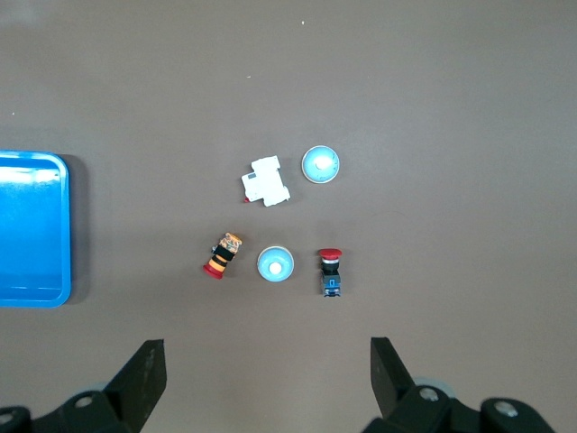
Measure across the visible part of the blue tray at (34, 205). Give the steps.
Real size ≈ 26.0 cm
Opposite edges: (35, 152), (35, 307)
Size in the image = 307 - 152 = 155 px
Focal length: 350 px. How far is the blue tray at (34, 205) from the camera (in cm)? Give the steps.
Distance = focal length * real size / size in the image = 350 * 26.0 / 155 = 58.7 cm
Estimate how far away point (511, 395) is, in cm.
65.6
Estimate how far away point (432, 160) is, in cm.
61.0
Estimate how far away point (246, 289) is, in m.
0.627
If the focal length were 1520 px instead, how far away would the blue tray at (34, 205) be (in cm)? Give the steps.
Distance = focal length * real size / size in the image = 1520 * 26.0 / 155 = 255.0 cm
